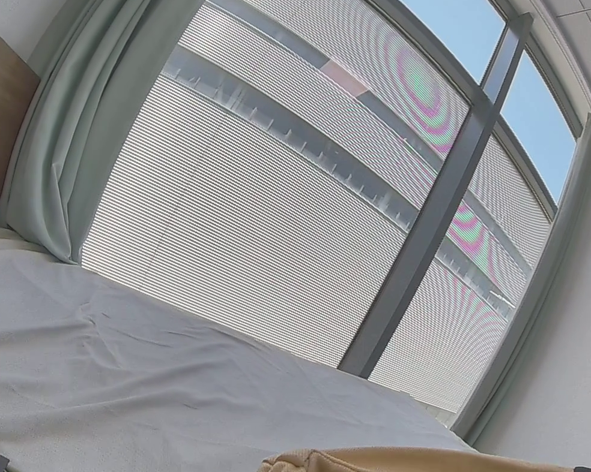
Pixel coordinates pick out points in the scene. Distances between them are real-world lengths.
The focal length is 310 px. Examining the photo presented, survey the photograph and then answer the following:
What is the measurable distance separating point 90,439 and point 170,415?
144 millimetres

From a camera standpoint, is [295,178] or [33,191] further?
[295,178]

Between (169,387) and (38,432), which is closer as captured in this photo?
(38,432)

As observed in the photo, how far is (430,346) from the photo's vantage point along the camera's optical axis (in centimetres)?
151.2

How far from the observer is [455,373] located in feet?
5.271

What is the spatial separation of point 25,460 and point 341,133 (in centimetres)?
138.9

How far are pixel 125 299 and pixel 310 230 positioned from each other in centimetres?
76.3

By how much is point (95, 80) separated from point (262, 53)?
0.613m

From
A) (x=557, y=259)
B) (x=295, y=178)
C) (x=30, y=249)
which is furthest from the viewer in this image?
(x=557, y=259)

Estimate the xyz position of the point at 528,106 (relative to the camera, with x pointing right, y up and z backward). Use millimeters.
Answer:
(1505, 952, -1775)

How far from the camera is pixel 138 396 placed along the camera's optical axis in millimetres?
393

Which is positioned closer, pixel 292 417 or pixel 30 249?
pixel 292 417

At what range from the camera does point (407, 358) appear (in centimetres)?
145.7

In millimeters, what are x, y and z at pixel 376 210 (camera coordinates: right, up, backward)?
(375, 125, -1451)

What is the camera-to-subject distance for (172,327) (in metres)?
0.794

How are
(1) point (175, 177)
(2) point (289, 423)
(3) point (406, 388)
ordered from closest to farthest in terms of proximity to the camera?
(2) point (289, 423)
(1) point (175, 177)
(3) point (406, 388)

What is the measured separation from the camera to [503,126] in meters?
1.615

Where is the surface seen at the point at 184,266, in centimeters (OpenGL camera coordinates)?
(-40.4, -10.0, -110.3)

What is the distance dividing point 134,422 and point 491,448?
2128 millimetres

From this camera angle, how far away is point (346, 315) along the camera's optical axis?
4.719ft

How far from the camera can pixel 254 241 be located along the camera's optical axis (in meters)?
1.216

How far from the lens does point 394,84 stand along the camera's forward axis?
1.432 m

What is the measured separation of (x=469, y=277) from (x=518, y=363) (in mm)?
723
